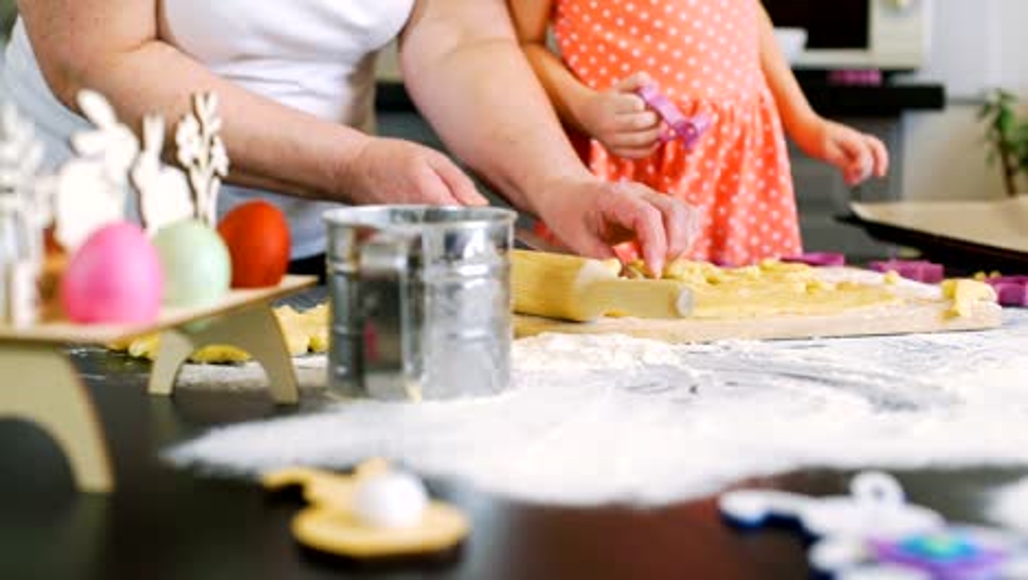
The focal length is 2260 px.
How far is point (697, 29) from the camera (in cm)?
232.6
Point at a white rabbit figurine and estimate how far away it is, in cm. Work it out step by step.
Position in the image: (93, 174)
Edge pixels: (73, 251), (106, 99)
Apparent size = √((106 − 73)² + (251 − 99)²) = 156 px
Physical size ≈ 8.0 cm
Distance from the camera = focal length × physical size / apparent size = 2260 × 8.0 / 156 = 115.9 cm
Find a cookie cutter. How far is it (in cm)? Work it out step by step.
Position in the image: (910, 269)
Edge pixels: (868, 264), (943, 273)
Apparent size = √((943 − 868)² + (273 − 264)²) = 76 px
Physical size ≈ 6.5 cm
Distance from the camera = focal length × physical size / apparent size = 2260 × 6.5 / 76 = 193.3 cm
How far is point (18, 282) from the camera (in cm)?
110.4
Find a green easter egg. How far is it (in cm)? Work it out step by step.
Position in the image: (194, 264)
Edge pixels: (179, 222), (207, 304)
Apparent size = √((207 − 179)² + (304 − 222)²) = 87 px
Physical size ≈ 4.6 cm
Distance from the camera = focal length × physical size / apparent size = 2260 × 4.6 / 87 = 119.5 cm
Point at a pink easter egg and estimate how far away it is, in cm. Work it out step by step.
Position in the image: (113, 277)
Edge pixels: (73, 321), (148, 240)
Apparent size = √((148 − 73)² + (321 − 240)²) = 110 px
Physical size ≈ 5.5 cm
Distance from the camera = focal length × physical size / apparent size = 2260 × 5.5 / 110 = 113.0 cm
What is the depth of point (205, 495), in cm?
114.9
